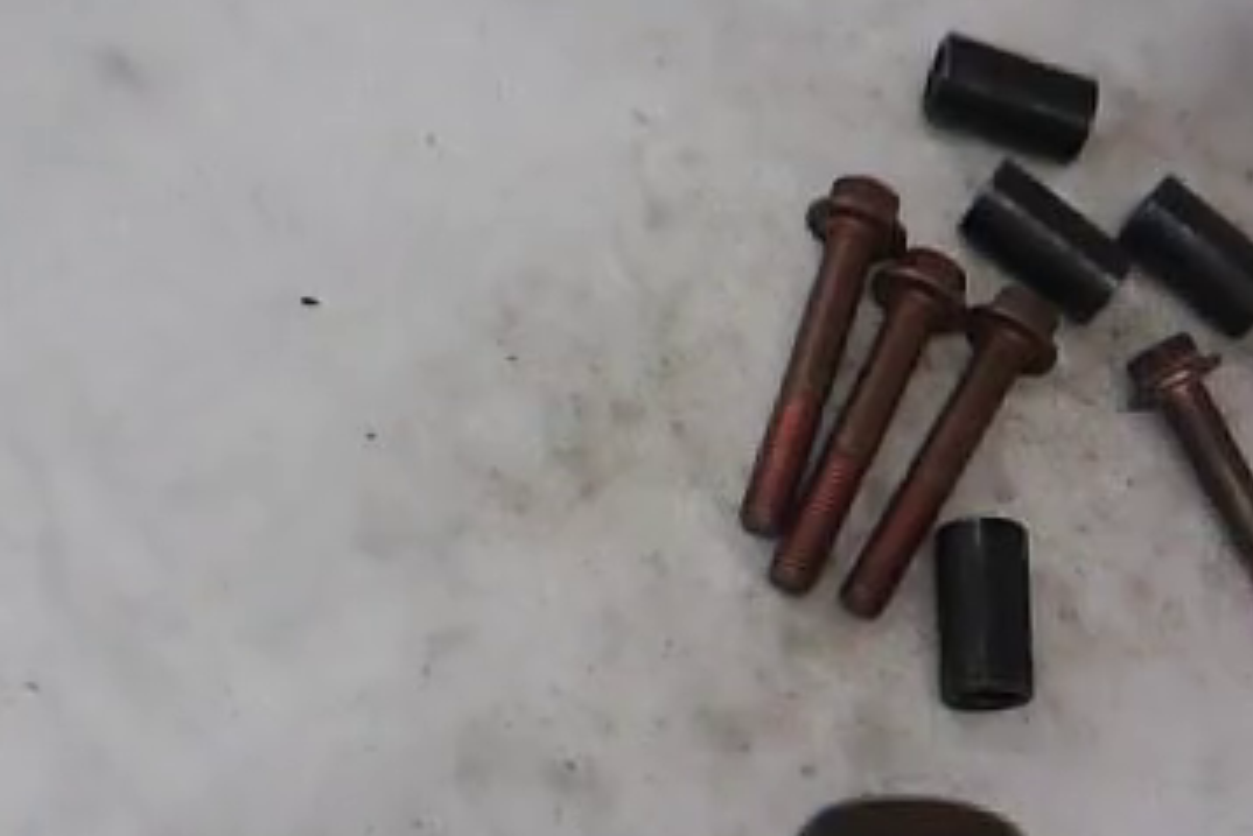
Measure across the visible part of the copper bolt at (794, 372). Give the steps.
True size ≈ 6.5 cm
Edges: (750, 478), (876, 182)
Size in pixels = √((876 - 750)² + (478 - 182)²) = 322 px
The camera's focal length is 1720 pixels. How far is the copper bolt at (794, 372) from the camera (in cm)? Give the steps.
Depth = focal length × true size / size in pixels = 1720 × 6.5 / 322 = 34.7 cm
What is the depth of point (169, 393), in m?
0.303
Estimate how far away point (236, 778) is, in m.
0.287
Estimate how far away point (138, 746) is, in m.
0.284
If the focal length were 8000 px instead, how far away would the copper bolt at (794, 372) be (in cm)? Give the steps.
Depth = focal length × true size / size in pixels = 8000 × 6.5 / 322 = 161.5 cm
